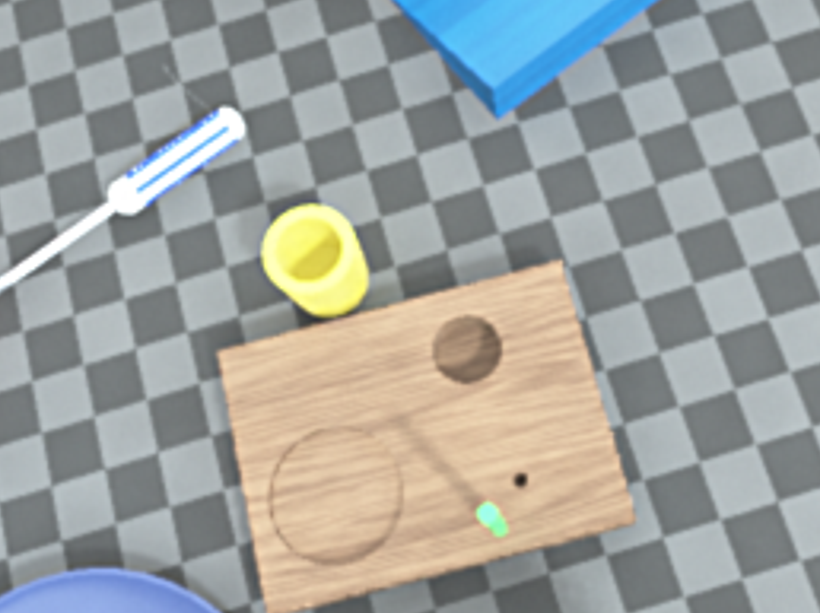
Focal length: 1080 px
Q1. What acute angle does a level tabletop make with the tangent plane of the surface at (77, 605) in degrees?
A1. 23°.

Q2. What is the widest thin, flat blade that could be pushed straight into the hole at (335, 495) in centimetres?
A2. 5.1 centimetres.

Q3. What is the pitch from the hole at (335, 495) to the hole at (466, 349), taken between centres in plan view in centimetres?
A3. 7.2 centimetres.

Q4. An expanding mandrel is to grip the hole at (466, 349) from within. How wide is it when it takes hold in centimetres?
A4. 2.7 centimetres.

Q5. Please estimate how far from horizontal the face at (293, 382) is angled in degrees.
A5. 0°.

